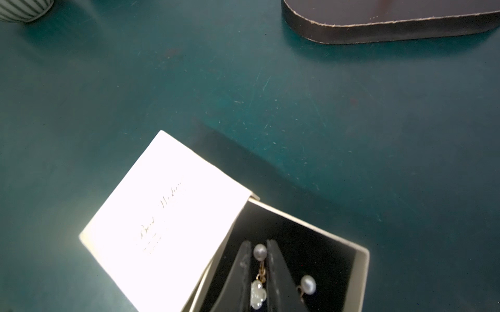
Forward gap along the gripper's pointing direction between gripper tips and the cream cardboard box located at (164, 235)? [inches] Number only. 0.4
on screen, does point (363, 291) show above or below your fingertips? below
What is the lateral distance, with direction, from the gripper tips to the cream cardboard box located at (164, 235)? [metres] left: 0.054
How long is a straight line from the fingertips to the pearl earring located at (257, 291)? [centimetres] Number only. 2.2
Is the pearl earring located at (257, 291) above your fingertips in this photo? no
